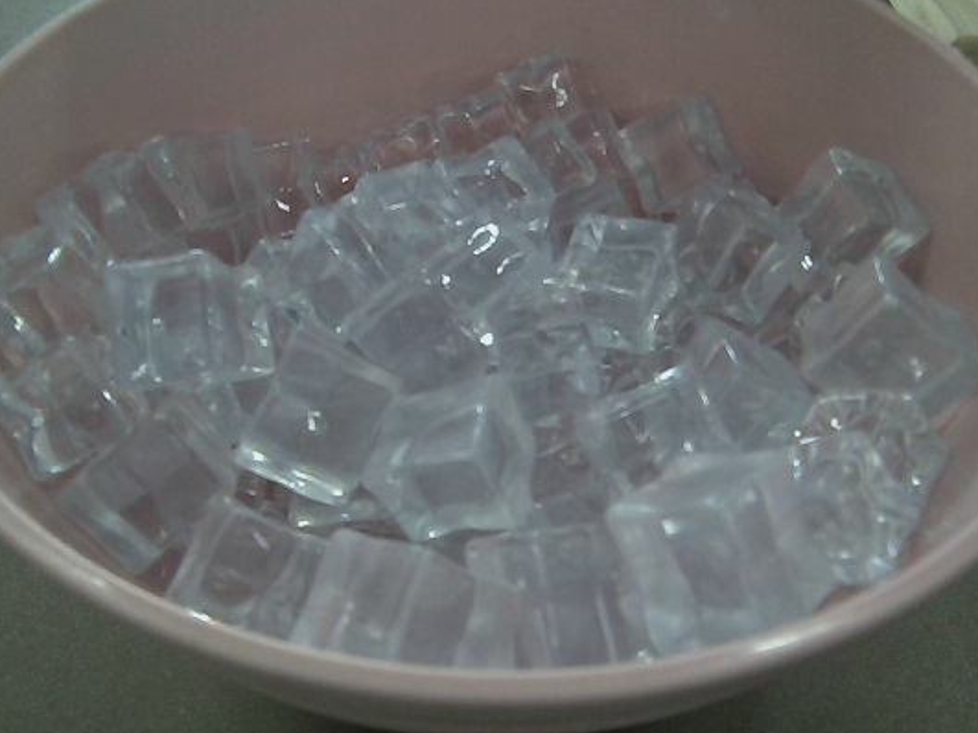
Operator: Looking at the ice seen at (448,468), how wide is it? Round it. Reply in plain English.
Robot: The true width of the ice seen at (448,468) is 3 centimeters.
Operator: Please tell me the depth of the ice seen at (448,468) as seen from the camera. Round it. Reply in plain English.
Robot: The range from the camera to the ice seen at (448,468) is 15 centimeters.
